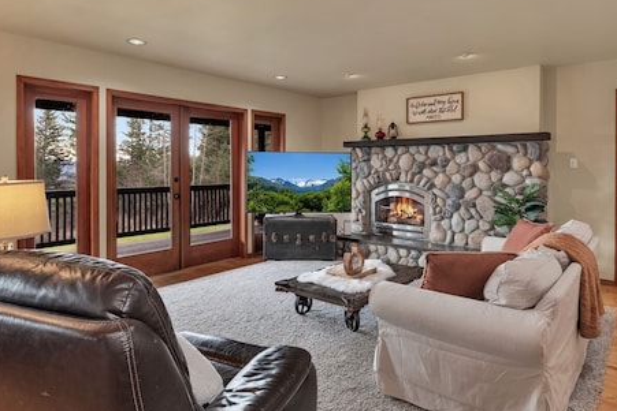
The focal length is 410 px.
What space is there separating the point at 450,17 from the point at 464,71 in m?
1.86

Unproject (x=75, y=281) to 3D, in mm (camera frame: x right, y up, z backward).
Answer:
(-462, -151, -818)

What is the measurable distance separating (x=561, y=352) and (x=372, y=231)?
12.7 feet

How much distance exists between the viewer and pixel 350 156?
576 centimetres

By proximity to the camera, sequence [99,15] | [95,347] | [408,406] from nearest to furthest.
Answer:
[95,347]
[408,406]
[99,15]

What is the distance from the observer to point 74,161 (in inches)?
157

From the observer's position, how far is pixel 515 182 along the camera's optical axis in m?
4.58

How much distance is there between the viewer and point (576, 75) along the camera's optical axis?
4526 mm

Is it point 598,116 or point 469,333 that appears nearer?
point 469,333

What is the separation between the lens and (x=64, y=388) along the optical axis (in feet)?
2.54

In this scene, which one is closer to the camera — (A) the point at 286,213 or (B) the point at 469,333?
(B) the point at 469,333

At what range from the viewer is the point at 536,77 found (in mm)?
4500

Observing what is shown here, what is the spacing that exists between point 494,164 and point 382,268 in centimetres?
220

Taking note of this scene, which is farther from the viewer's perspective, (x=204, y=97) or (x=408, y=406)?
(x=204, y=97)

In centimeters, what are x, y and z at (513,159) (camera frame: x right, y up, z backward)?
(225, 52, -458)

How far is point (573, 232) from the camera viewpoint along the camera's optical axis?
8.88 ft

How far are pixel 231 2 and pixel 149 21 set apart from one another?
0.80 m

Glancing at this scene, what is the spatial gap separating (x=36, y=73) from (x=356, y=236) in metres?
3.94

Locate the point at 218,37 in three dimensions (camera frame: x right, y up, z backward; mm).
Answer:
(-797, 1483, -3542)

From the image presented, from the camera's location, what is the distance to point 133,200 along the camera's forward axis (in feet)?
14.8

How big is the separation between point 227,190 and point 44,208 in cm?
328

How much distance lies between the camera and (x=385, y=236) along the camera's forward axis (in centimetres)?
547

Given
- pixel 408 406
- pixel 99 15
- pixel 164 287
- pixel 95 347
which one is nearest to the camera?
pixel 95 347
